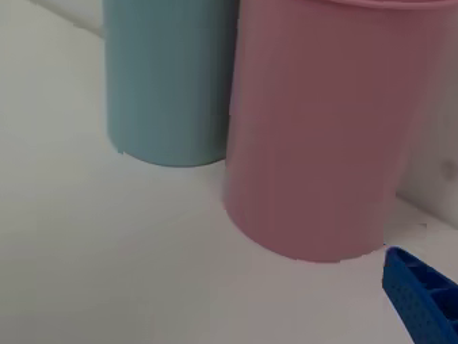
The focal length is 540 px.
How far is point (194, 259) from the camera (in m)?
0.425
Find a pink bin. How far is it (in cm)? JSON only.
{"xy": [334, 75], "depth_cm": 35.1}
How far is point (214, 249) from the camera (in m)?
0.435
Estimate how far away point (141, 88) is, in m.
0.490
